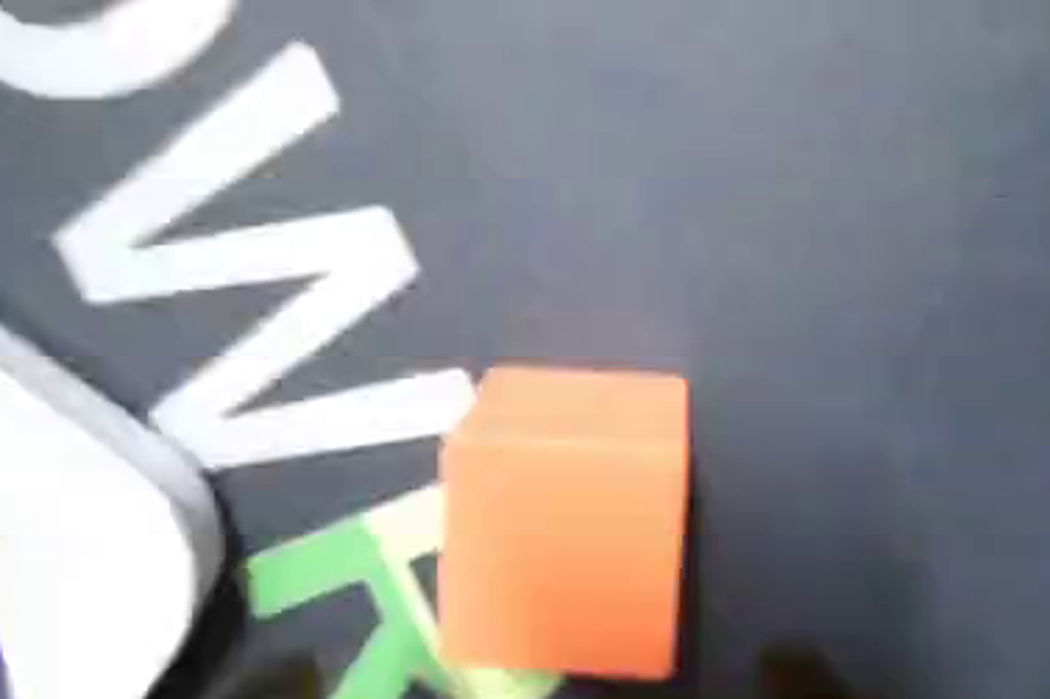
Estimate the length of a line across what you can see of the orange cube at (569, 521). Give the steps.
True size: about 2.5 cm
Edge pixels: (445, 517), (687, 526)
Size in the image = sqrt((687 - 445)^2 + (526 - 517)^2) = 242 px
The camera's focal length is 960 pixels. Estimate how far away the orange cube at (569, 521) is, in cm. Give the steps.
Distance from the camera = focal length * true size / size in the image = 960 * 2.5 / 242 = 9.9 cm
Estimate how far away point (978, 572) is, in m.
0.126
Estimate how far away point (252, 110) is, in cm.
11.5
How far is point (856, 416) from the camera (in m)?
0.122
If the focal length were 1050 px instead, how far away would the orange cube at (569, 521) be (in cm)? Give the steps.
Distance from the camera = focal length * true size / size in the image = 1050 * 2.5 / 242 = 10.8 cm
